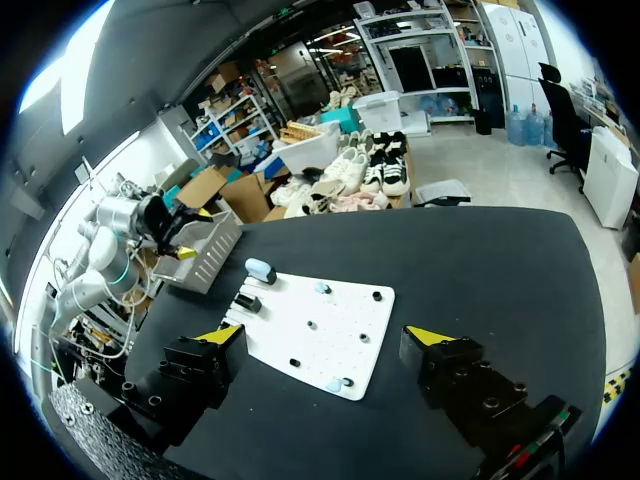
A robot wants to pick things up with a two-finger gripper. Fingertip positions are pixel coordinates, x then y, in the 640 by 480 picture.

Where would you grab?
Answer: [[320, 380], [363, 390]]

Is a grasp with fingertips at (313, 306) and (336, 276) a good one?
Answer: Yes

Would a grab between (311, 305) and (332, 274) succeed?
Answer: Yes

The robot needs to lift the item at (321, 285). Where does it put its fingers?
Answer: [[317, 299], [330, 281]]

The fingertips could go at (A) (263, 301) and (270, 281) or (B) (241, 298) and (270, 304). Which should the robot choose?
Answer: B

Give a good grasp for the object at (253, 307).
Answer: [[248, 315], [253, 295]]

